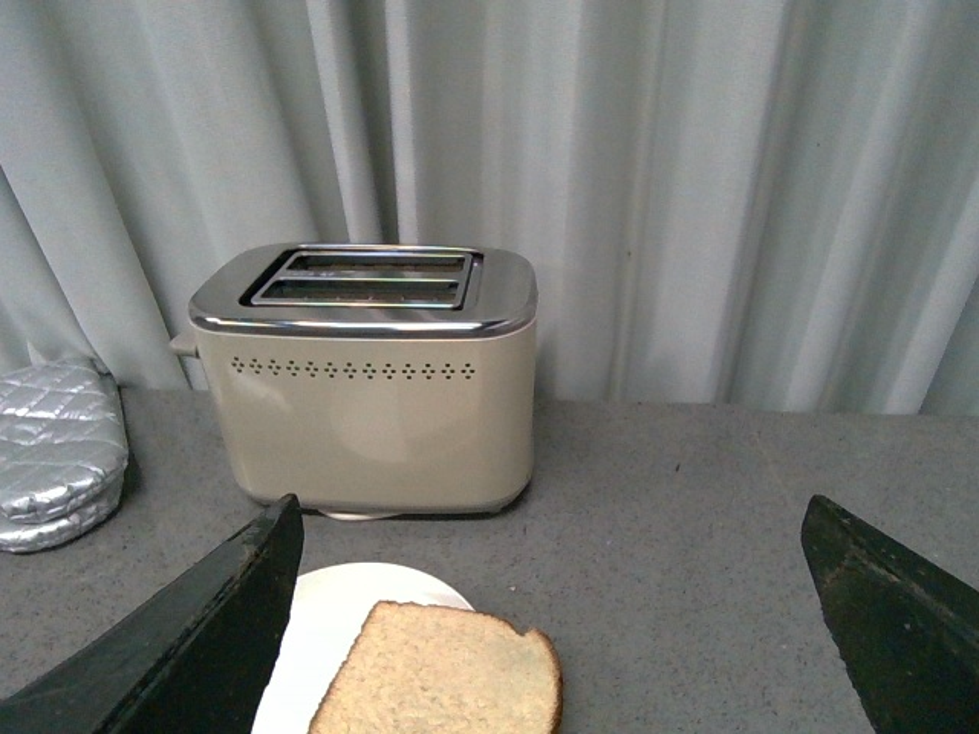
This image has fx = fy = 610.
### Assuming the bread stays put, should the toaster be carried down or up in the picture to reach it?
Down.

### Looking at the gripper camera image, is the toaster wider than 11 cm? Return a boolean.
True

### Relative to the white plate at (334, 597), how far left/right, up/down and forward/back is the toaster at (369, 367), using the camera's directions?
2.7 cm right / 16.1 cm up / 1.1 cm back.

